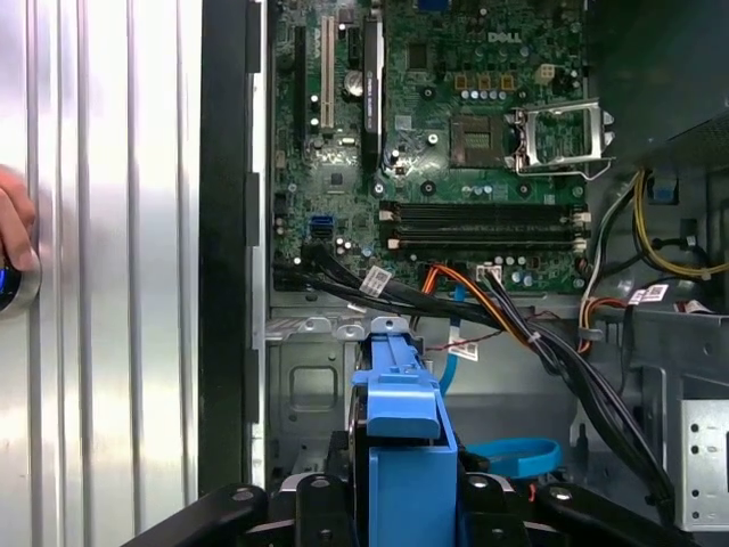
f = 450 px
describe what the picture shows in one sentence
A gripper holds a blue plastic part over an open Dell computer case, with a green motherboard and bundled cables visible inside and a person's hand at the left edge.
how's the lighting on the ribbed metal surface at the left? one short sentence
It's brightly lit, with strong reflections on the metal.
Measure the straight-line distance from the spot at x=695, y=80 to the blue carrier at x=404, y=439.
27.3 centimeters
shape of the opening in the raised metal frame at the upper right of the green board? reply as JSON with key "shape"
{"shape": "rectangular"}
